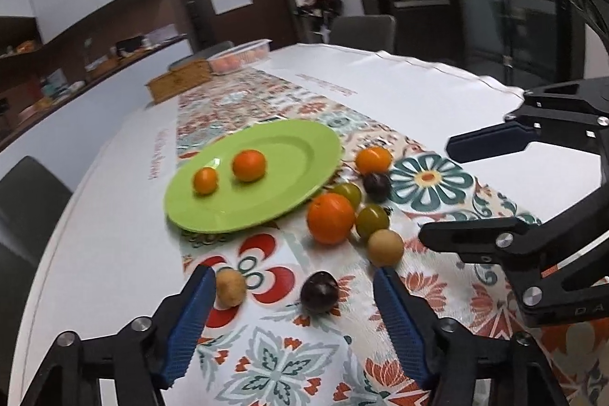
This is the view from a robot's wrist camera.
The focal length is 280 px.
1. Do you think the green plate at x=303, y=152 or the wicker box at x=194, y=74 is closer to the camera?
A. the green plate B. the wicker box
A
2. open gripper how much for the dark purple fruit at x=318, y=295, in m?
0.026 m
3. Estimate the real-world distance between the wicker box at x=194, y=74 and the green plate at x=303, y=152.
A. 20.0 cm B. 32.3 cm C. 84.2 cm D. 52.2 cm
C
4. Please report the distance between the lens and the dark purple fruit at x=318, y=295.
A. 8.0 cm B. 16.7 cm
B
